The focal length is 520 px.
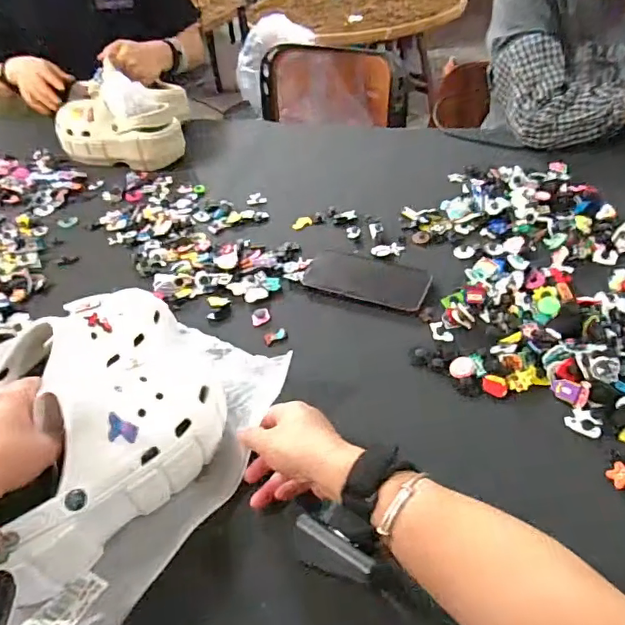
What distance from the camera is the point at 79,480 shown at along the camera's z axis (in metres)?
0.41

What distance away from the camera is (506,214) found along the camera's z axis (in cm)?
74.5

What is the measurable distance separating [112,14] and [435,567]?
4.469ft

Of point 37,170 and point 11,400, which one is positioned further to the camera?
point 37,170

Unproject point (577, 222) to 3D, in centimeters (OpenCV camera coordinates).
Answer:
(38.1, -12.8, 72.5)

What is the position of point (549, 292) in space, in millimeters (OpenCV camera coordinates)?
(288, -24, 612)

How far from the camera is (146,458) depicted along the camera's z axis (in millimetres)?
442

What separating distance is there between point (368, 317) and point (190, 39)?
1052 mm

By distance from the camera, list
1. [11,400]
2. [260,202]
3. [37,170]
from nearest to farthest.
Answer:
[11,400]
[260,202]
[37,170]

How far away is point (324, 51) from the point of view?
266.9cm

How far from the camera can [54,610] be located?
412 millimetres

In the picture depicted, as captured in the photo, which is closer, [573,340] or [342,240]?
[573,340]

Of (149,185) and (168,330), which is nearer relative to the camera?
(168,330)

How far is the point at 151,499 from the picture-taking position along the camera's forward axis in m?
0.45

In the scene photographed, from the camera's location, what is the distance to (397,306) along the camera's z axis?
635mm

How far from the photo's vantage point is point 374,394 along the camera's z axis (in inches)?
21.55

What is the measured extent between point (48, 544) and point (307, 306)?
37.0 centimetres

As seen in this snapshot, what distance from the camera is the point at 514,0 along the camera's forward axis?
0.93 m

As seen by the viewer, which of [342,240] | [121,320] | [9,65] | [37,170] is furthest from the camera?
[9,65]

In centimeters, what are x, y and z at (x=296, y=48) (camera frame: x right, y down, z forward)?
(-7.5, -134.8, 267.5)

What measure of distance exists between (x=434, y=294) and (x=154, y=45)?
85.7cm

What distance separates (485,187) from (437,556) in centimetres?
62.8

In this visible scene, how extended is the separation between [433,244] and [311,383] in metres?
0.30
